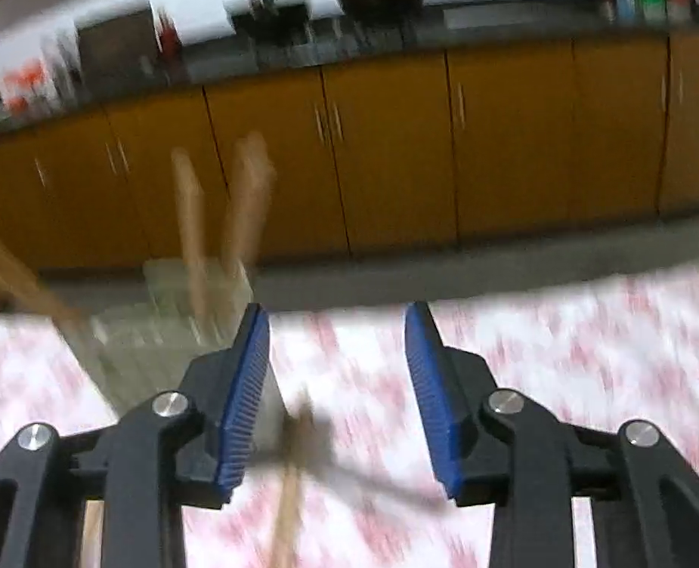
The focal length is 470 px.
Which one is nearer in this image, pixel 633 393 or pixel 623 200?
pixel 633 393

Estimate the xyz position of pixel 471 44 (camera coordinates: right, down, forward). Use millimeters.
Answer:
(369, -692, 1200)

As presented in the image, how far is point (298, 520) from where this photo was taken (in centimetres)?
29.9

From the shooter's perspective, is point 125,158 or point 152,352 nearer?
point 152,352

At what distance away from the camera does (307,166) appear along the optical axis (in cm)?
145.7

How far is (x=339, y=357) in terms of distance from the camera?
432mm

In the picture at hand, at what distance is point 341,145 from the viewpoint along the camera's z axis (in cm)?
140.9

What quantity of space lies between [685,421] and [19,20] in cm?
275.7

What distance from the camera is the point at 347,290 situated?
1.571 m

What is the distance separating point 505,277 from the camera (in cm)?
149.3

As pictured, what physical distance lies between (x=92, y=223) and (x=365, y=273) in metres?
1.085

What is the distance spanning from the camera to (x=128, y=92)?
133.3 cm

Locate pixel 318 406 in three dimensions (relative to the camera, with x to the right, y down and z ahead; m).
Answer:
(-0.025, 0.105, 0.385)

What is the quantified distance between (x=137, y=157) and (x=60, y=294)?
804mm

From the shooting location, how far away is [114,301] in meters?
1.704

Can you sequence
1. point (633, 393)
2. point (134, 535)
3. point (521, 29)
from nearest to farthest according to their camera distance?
point (134, 535) → point (633, 393) → point (521, 29)

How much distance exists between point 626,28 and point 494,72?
496mm

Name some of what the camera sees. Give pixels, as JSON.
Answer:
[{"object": "holder", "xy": [167, 308]}]
